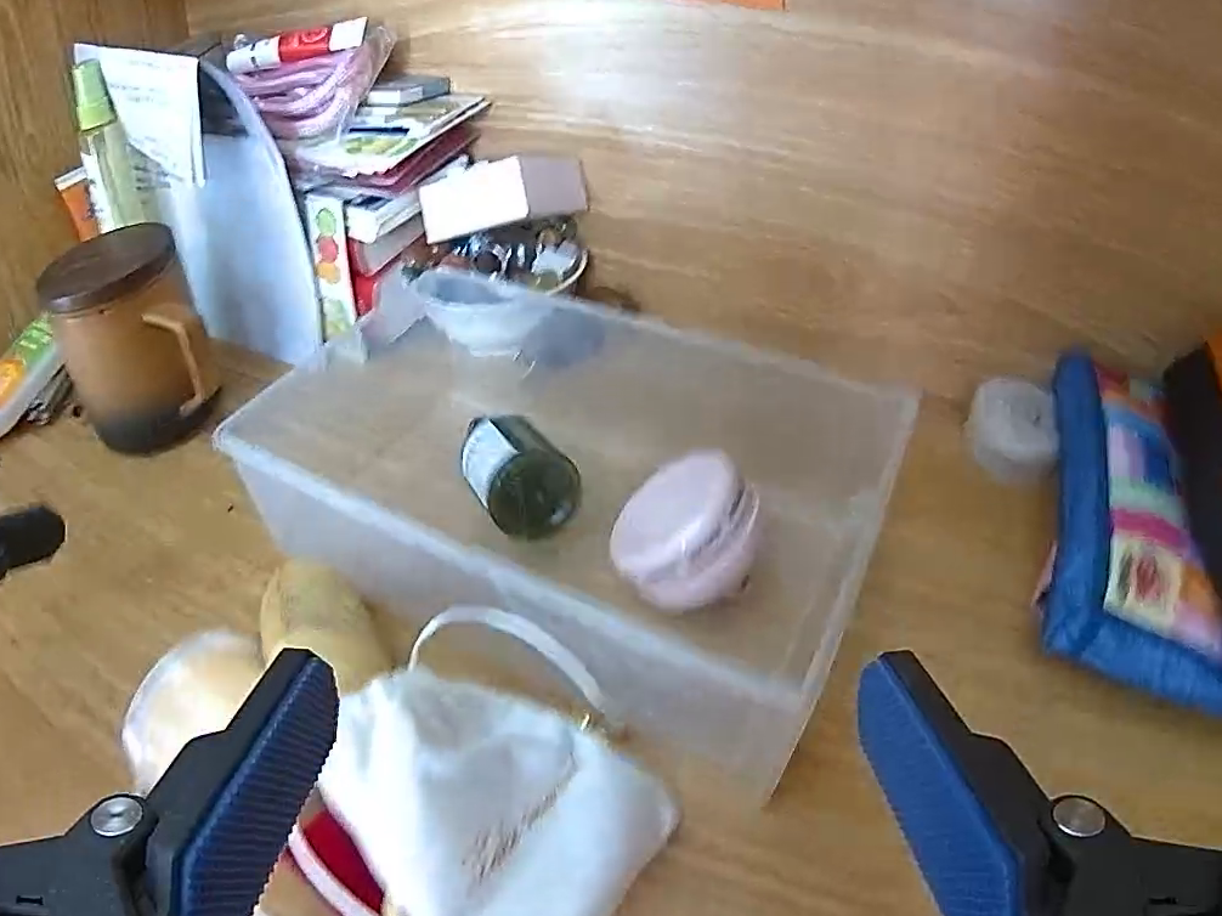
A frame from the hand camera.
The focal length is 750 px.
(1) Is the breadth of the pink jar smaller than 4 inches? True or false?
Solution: True.
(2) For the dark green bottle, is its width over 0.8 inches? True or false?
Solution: True.
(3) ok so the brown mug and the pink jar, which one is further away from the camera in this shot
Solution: brown mug
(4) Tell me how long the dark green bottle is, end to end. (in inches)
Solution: 2.5
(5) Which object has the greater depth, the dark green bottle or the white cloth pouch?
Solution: dark green bottle
